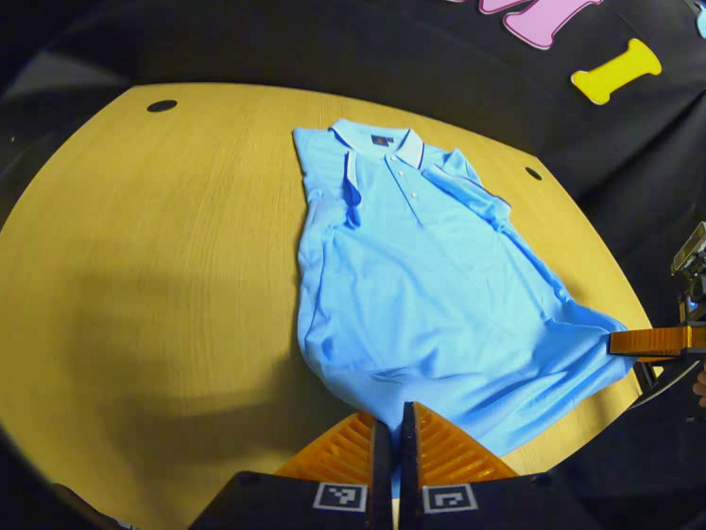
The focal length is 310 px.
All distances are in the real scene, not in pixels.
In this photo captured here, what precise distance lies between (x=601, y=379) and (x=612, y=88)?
0.822 m

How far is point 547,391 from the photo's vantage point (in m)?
0.194

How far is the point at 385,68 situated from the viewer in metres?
0.485

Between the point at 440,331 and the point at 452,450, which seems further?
the point at 440,331

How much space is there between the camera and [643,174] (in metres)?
0.552

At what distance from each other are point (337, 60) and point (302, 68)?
0.227 ft

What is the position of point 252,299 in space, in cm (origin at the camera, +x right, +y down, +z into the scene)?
(-8.2, 3.1, 23.9)

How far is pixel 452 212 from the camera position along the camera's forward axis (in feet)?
1.329

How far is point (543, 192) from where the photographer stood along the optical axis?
605 mm

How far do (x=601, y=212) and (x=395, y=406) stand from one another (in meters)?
0.982

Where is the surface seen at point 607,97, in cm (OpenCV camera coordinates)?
(64.0, -53.0, 47.0)

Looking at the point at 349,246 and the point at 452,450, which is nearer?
the point at 452,450

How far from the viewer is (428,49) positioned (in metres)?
0.431

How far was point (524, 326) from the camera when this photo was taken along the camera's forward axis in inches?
11.94

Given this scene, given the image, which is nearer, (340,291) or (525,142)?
(340,291)

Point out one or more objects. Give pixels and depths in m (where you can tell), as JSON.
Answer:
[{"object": "table", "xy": [108, 303]}, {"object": "shirt", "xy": [420, 293], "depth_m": 0.289}]

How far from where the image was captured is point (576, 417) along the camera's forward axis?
234 mm

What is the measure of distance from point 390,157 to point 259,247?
28.4cm
